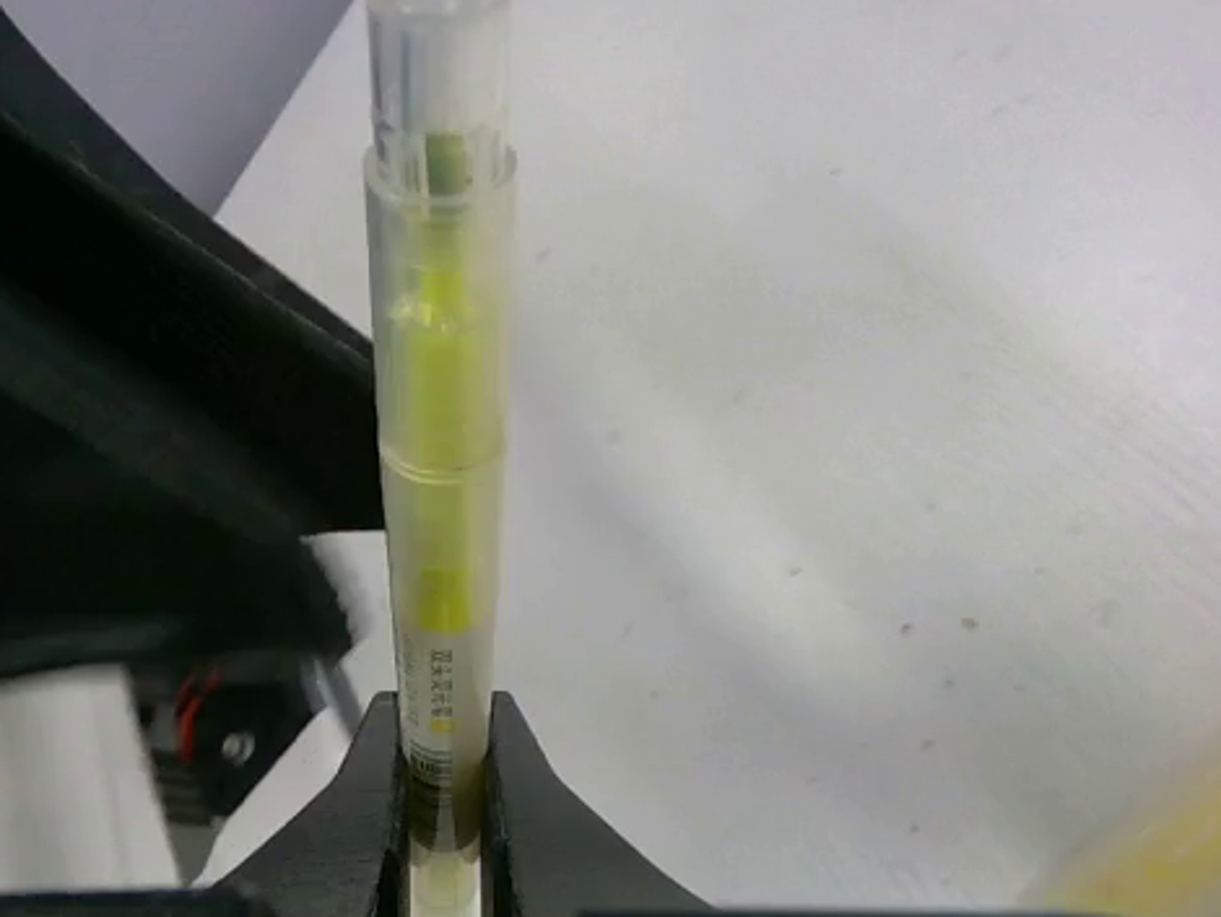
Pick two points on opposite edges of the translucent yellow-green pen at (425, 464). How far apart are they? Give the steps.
True size ≈ 1.0 cm
Opposite edges: (383, 464), (502, 464)
Size in pixels = 502 - 383 = 119 px
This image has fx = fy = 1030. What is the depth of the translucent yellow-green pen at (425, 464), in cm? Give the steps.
Distance from the camera = focal length * true size / size in pixels = 1030 * 1.0 / 119 = 8.7 cm
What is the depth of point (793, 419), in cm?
30.1
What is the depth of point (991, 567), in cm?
25.1
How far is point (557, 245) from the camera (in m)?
0.393
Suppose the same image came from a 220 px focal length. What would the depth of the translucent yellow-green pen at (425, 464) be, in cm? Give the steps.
Distance from the camera = focal length * true size / size in pixels = 220 * 1.0 / 119 = 1.8 cm
